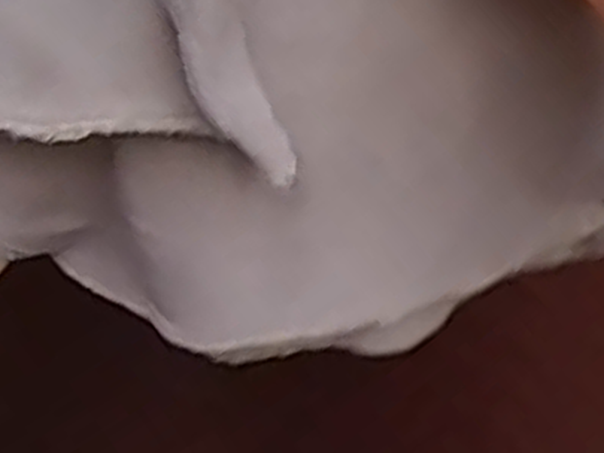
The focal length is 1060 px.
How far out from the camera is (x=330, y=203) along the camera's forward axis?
313 millimetres

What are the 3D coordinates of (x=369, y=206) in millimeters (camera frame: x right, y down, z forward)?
(20, -6, 315)

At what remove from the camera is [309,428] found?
0.666 m

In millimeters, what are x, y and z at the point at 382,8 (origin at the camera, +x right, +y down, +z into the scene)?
(21, -58, 277)

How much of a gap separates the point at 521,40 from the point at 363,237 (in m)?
0.076

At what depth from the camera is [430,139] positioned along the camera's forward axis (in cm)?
30.5

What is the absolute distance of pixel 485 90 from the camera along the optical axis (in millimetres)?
298

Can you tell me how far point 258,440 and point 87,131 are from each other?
42.0 centimetres

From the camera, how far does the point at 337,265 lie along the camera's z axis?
326 mm

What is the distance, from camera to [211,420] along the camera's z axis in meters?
0.669

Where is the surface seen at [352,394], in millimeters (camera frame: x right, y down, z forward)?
(31, 99, 652)

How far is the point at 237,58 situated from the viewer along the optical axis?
0.268 metres

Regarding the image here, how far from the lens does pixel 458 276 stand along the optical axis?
34.0 centimetres

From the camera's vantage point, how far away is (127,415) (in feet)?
2.193
